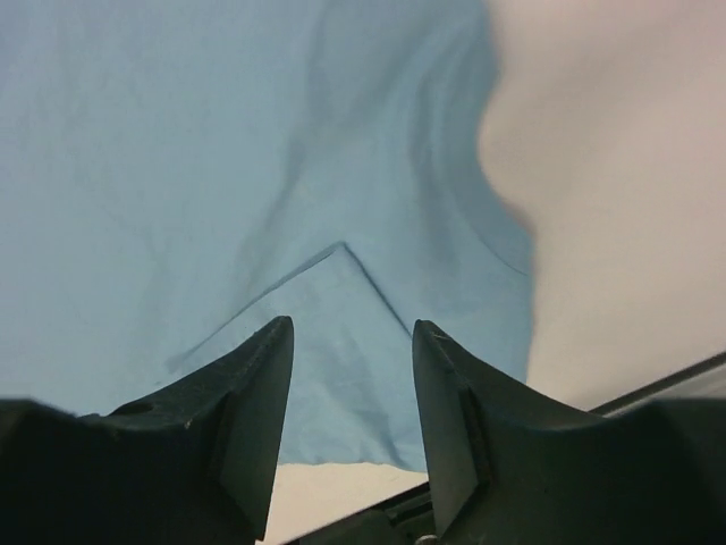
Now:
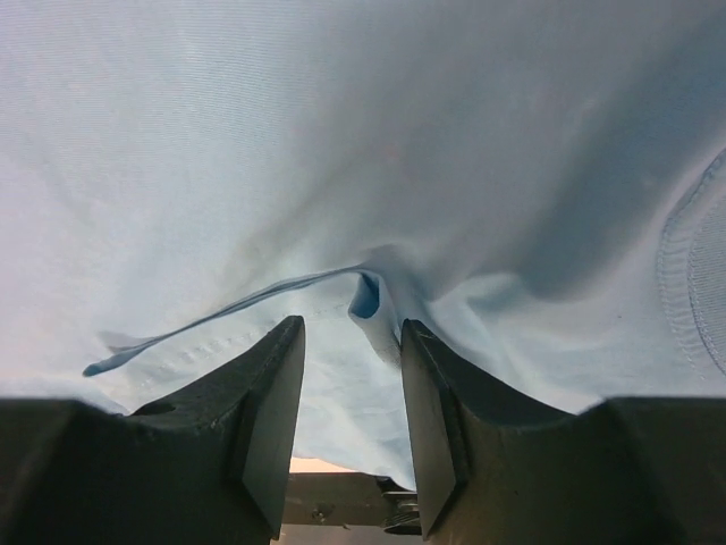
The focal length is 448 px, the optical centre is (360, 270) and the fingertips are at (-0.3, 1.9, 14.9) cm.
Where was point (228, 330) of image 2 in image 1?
[243, 330]
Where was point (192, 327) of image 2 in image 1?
[220, 330]
